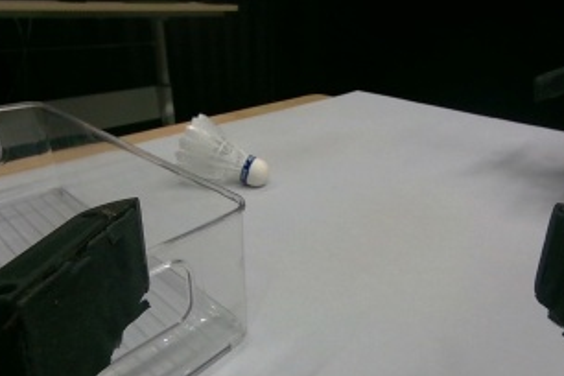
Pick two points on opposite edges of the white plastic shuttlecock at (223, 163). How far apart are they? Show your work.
Real size: about 7.4 cm
Opposite edges: (184, 133), (251, 185)
Size in the image = sqrt((251 - 184)^2 + (185 - 133)^2) = 85 px
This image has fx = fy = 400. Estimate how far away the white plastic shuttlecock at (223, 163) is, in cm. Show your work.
Distance from the camera = focal length * real size / size in the image = 400 * 7.4 / 85 = 34.8 cm
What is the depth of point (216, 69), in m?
2.280
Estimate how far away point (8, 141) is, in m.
0.310
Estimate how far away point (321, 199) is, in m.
0.349
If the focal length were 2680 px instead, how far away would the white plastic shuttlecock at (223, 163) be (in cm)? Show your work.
Distance from the camera = focal length * real size / size in the image = 2680 * 7.4 / 85 = 233.3 cm
